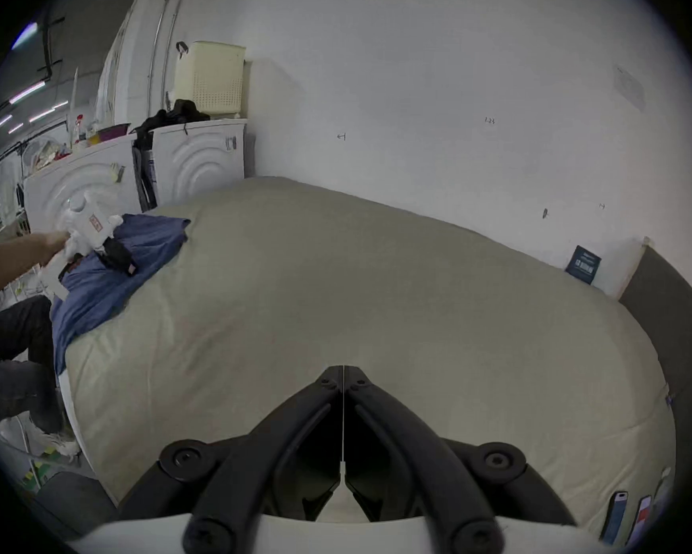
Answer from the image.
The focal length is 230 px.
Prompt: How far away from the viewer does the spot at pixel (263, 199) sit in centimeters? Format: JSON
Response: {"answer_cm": 80.8}

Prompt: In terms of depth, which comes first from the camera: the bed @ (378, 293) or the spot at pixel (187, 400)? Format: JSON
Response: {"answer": "spot at pixel (187, 400)"}

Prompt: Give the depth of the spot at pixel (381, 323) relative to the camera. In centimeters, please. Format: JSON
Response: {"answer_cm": 36.2}

